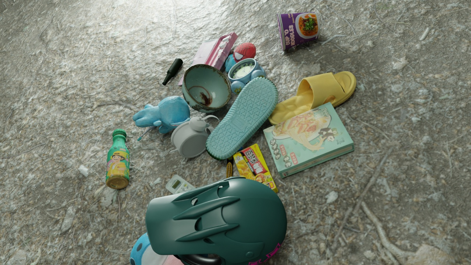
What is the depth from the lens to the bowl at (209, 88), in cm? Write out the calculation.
Opposite edges: (181, 88), (230, 88)
Actual span across the line of sight: about 15.5 cm
Apparent span = 230 - 181 = 49 px
Focal length: about 340 px
Distance = focal length * actual span / apparent span = 340 * 15.5 / 49 = 107.6 cm
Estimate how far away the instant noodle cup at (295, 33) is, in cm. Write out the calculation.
Opposite edges: (279, 30), (319, 30)
Actual span across the line of sight: about 13.0 cm
Apparent span = 319 - 279 = 40 px
Distance = focal length * actual span / apparent span = 340 * 13.0 / 40 = 110.5 cm
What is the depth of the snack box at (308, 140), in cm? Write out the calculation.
Opposite edges: (271, 154), (344, 126)
Actual span across the line of sight: about 20.1 cm
Apparent span = sqrt((344 - 271)^2 + (154 - 126)^2) = 78 px
Distance = focal length * actual span / apparent span = 340 * 20.1 / 78 = 87.6 cm
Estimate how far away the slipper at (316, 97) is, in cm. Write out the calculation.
Opposite edges: (276, 105), (356, 81)
Actual span across the line of sight: about 23.0 cm
Apparent span = sqrt((356 - 276)^2 + (105 - 81)^2) = 84 px
Distance = focal length * actual span / apparent span = 340 * 23.0 / 84 = 93.1 cm
